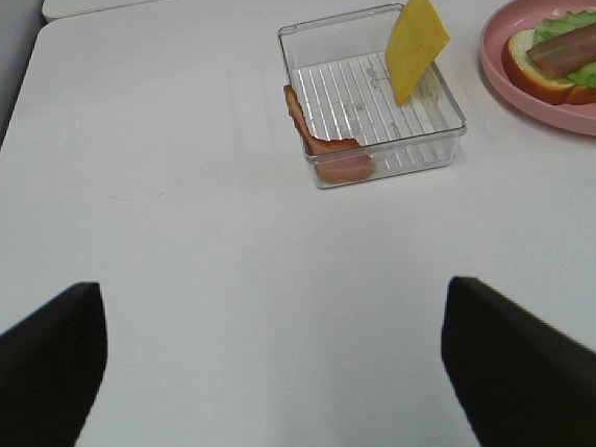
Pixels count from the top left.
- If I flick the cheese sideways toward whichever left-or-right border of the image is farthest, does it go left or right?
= left
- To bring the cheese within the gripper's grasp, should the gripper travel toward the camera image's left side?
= no
